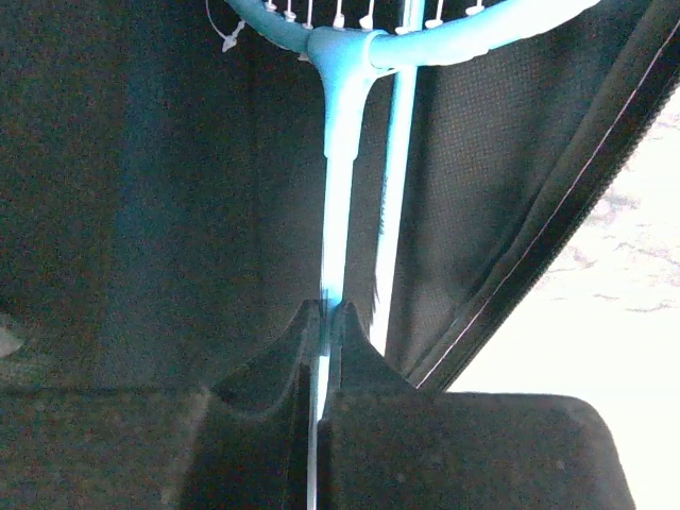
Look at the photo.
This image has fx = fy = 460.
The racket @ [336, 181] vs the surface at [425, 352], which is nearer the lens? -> racket @ [336, 181]
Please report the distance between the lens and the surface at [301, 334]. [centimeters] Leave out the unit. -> 11.0
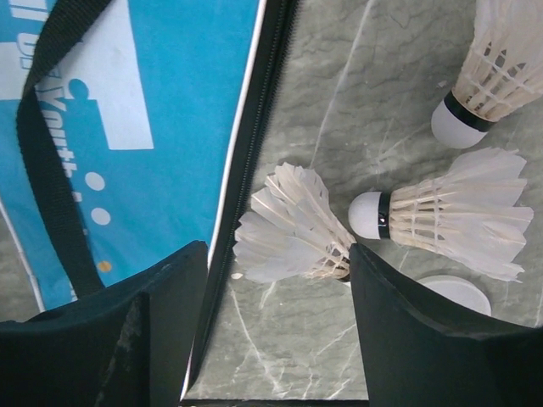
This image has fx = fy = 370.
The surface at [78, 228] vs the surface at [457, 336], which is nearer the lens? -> surface at [457, 336]
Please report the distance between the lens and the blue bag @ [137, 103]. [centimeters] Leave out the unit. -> 19.4
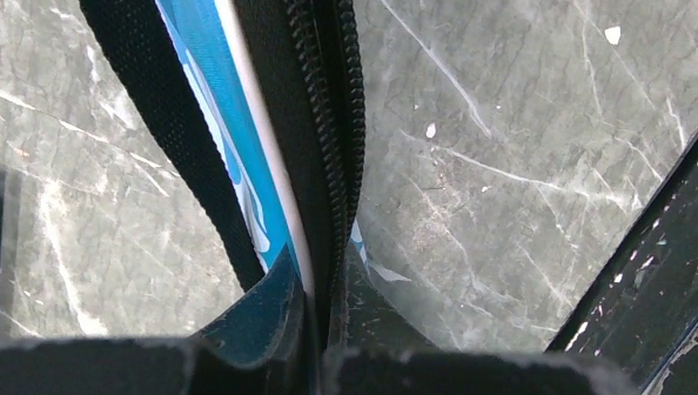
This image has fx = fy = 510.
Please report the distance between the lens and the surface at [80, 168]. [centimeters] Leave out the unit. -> 28.0
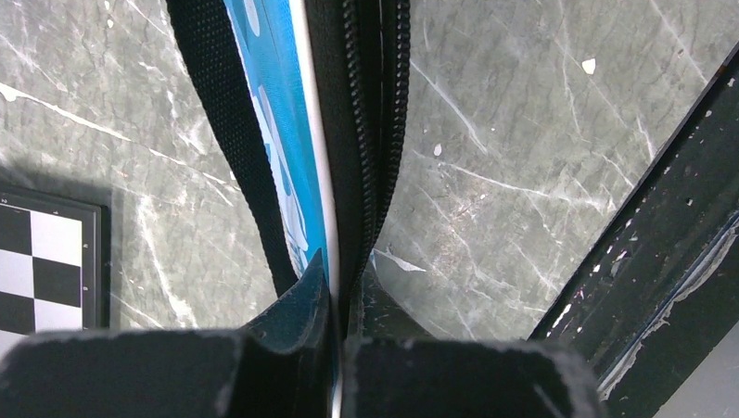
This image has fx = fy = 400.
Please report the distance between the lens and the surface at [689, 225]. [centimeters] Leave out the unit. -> 28.0
